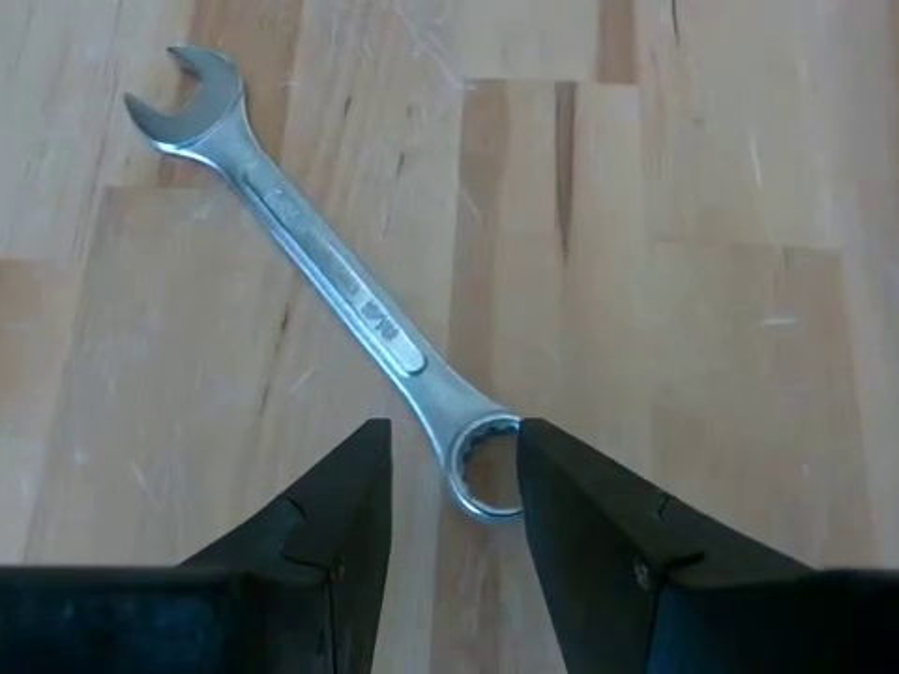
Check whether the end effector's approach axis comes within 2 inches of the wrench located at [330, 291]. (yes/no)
yes
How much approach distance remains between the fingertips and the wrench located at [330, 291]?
1.5 inches
